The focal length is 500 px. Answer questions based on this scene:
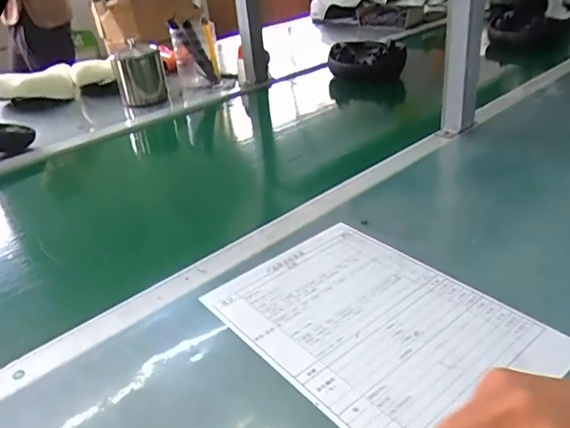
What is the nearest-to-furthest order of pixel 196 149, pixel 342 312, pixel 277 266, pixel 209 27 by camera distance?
1. pixel 342 312
2. pixel 277 266
3. pixel 209 27
4. pixel 196 149

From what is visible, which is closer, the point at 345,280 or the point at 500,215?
the point at 345,280

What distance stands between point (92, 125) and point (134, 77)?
0.902 ft

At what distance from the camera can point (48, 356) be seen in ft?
1.531

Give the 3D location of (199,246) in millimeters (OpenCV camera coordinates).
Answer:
(-302, 114, 1746)

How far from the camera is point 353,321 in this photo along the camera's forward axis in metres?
0.468

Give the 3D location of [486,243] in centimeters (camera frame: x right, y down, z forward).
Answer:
(28.2, 4.1, 69.5)

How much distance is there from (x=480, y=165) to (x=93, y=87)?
102.8cm

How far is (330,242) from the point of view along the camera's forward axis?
589 mm

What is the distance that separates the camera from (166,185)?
60.88 inches

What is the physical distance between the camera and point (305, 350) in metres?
0.447

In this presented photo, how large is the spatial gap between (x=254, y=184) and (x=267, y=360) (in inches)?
42.81

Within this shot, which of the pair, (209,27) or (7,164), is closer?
(7,164)

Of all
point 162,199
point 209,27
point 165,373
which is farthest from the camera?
point 162,199

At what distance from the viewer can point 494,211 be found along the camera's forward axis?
0.684 metres

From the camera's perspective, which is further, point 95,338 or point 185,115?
point 185,115

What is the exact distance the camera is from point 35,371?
0.451 metres

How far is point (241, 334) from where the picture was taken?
46.7 centimetres

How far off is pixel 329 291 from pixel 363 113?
0.770 metres

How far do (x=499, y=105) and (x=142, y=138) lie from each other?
80.3cm

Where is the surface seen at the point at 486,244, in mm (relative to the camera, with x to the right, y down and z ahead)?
(281, 42, 695)

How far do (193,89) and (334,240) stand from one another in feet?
2.594

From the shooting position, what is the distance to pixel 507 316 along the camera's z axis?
46.4cm
